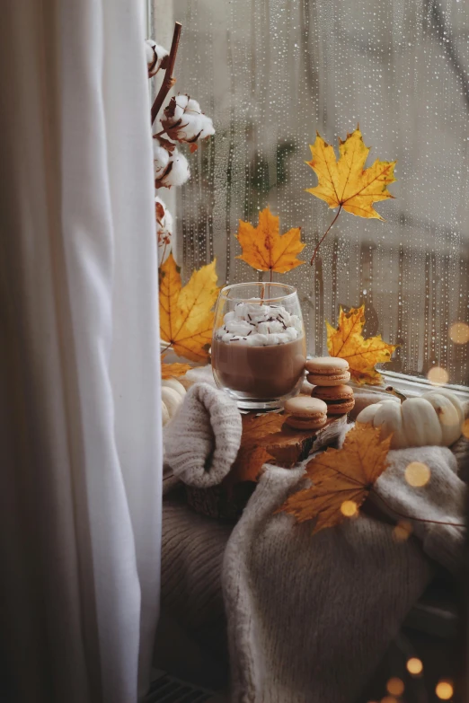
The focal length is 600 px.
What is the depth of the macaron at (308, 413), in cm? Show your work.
Edge pixels: (284, 411), (327, 411)
Real span ≈ 5.7 cm
Span in pixels = 327 − 284 = 43 px
Depth = focal length × real span ÷ span in pixels = 600 × 5.7 ÷ 43 = 79.5 cm
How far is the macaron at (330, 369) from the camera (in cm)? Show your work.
Edge pixels: (305, 372), (349, 370)
Real span ≈ 6.3 cm
Span in pixels = √((349 − 305)² + (372 − 370)²) = 44 px
Depth = focal length × real span ÷ span in pixels = 600 × 6.3 ÷ 44 = 85.9 cm
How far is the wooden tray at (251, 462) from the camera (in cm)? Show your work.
Edge pixels: (218, 521), (344, 417)
Real span ≈ 21.1 cm
Span in pixels = √((344 − 218)² + (521 − 417)²) = 163 px
Depth = focal length × real span ÷ span in pixels = 600 × 21.1 ÷ 163 = 77.7 cm
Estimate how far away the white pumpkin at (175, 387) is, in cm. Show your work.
Edge pixels: (162, 379), (186, 391)
Real span ≈ 4.4 cm
Span in pixels = √((186 − 162)² + (391 − 379)²) = 27 px
Depth = focal length × real span ÷ span in pixels = 600 × 4.4 ÷ 27 = 97.8 cm
